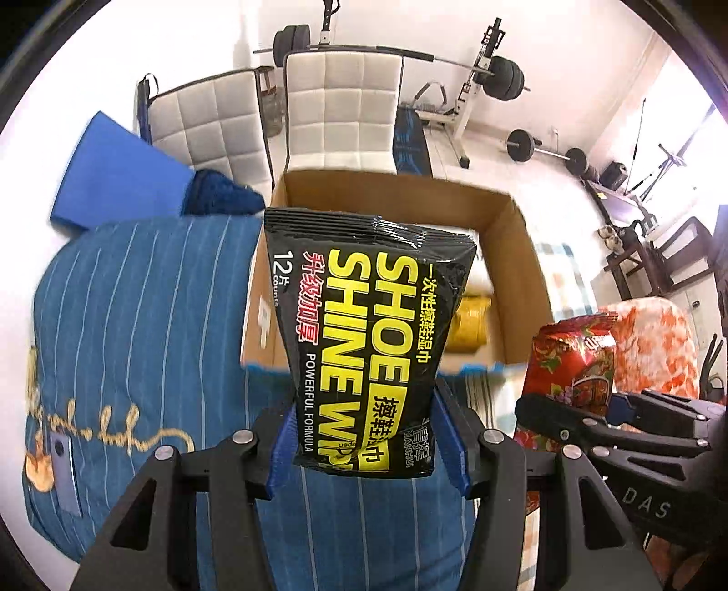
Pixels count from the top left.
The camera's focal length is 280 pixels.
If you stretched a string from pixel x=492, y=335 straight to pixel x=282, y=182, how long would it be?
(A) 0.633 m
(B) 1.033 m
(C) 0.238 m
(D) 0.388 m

(D)

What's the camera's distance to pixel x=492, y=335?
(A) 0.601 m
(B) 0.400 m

(B)

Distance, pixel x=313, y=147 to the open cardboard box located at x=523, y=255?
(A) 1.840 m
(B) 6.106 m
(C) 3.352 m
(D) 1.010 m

(D)

